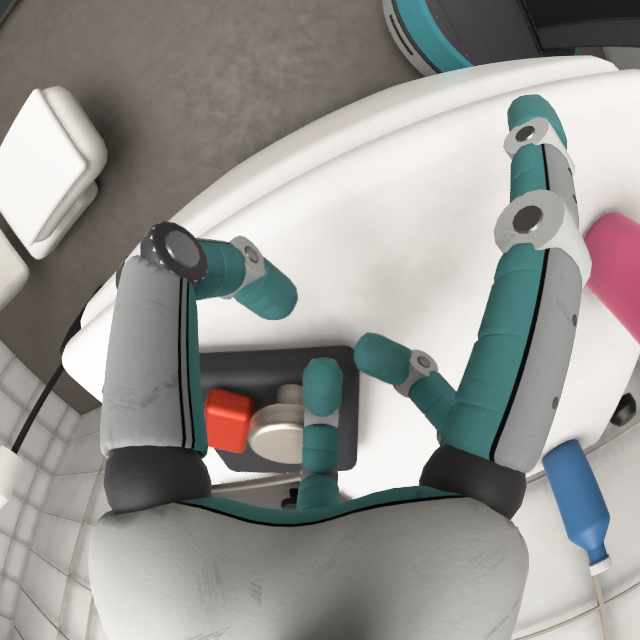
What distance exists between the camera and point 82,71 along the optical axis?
617mm

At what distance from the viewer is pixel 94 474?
1.228m

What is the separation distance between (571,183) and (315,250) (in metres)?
0.129

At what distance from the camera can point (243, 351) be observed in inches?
7.94

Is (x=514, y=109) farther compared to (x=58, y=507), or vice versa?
(x=58, y=507)

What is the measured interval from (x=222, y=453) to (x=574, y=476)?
468mm

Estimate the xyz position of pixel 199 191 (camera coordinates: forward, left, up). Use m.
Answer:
(0.974, 0.427, 0.455)

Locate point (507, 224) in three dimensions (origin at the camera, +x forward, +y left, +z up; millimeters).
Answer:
(54, -39, 20)

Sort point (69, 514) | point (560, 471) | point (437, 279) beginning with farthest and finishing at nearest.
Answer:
point (69, 514) > point (560, 471) > point (437, 279)

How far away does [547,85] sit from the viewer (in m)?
0.110

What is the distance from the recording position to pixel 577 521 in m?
0.254

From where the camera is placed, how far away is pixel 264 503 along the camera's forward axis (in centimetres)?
37.7

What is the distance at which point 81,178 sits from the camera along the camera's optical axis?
63.3 centimetres

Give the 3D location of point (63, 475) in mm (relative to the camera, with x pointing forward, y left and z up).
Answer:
(1341, 1674, -1015)

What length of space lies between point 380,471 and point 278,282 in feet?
1.037

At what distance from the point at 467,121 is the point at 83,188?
101.4 centimetres

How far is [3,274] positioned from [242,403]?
4.593 ft

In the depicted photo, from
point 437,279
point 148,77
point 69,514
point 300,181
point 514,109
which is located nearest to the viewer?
point 514,109

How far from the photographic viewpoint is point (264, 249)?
0.163 m

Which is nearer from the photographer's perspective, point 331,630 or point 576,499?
point 331,630

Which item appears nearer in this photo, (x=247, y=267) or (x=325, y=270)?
(x=247, y=267)

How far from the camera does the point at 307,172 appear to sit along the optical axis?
0.159 m
